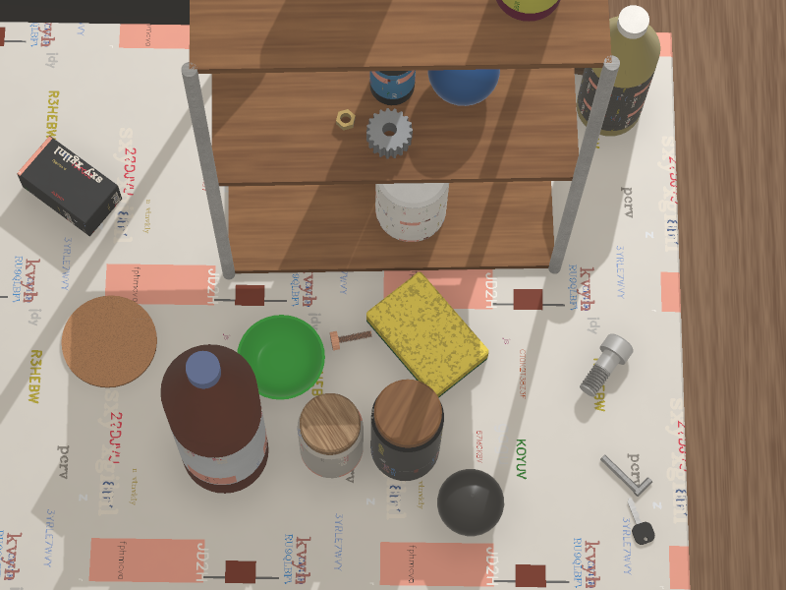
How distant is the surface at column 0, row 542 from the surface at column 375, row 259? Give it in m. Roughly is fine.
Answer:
0.5 metres
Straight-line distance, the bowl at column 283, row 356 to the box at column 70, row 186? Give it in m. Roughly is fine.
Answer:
0.3 metres
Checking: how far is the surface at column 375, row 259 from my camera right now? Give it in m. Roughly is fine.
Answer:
2.1 metres
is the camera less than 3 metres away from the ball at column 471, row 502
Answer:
Yes
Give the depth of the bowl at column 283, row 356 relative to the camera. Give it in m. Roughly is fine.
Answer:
2.1 metres
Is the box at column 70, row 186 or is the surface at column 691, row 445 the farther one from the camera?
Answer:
The surface at column 691, row 445
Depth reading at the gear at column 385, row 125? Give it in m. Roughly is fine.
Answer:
1.9 metres
